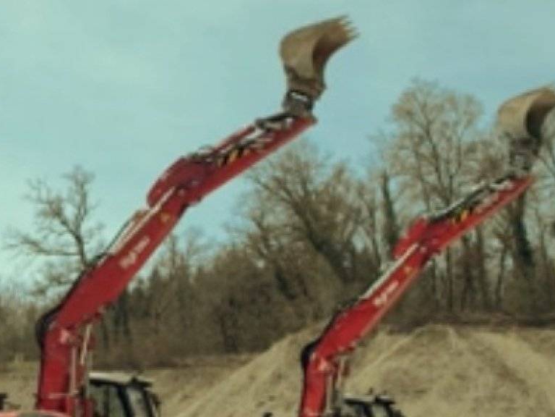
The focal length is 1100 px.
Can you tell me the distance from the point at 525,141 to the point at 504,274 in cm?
3810

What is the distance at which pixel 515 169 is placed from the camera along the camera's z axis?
1732cm

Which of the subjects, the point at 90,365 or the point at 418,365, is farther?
the point at 418,365

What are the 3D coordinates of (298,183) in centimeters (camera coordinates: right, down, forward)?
(120, -140, 6187)

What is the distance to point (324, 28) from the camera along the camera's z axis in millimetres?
14942

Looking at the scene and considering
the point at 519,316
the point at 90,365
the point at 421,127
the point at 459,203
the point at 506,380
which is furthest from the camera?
the point at 421,127

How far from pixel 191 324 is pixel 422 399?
77.5 ft

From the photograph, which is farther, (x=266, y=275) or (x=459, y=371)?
(x=266, y=275)

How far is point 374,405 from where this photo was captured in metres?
21.7

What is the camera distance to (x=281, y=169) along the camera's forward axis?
62.2 meters

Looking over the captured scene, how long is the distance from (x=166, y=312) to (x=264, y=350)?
30.4 feet

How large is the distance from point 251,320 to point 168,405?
10.2m

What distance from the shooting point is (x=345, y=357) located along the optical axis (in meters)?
17.7

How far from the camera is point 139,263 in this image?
47.4ft

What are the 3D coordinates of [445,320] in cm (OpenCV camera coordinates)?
(723, 480, 4743)

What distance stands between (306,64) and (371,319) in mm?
4673

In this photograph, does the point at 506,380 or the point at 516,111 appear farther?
the point at 506,380

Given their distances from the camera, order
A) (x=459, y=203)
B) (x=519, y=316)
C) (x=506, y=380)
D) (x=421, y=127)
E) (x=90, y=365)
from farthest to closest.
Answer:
(x=421, y=127)
(x=519, y=316)
(x=506, y=380)
(x=459, y=203)
(x=90, y=365)

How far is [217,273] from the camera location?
208 feet

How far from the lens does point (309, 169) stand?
205 ft

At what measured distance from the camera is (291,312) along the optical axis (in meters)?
57.4

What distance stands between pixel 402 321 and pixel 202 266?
74.4 ft

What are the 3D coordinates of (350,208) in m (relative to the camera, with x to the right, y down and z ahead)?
(3.99, 0.02, 60.57)
